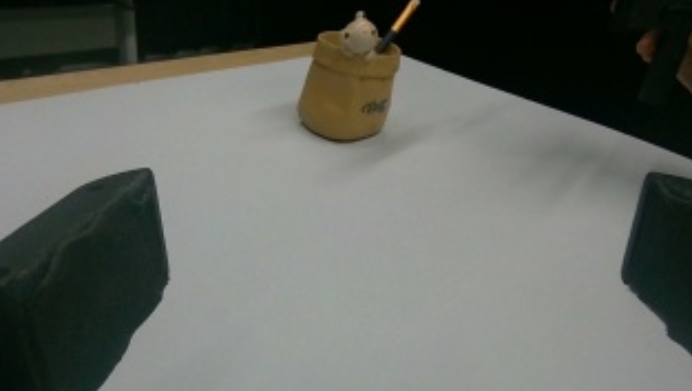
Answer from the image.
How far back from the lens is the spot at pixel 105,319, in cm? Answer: Roughly 6.8 cm from the viewpoint.
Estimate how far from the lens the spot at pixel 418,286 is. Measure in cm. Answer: I'd estimate 27.5 cm.
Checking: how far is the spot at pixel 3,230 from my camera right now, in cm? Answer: Roughly 25.8 cm from the viewpoint.
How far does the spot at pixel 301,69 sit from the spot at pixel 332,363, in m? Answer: About 0.453 m, straight-line.
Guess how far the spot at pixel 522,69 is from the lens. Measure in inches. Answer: Estimated at 31.8 in.
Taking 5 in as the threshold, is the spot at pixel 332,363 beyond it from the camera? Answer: yes
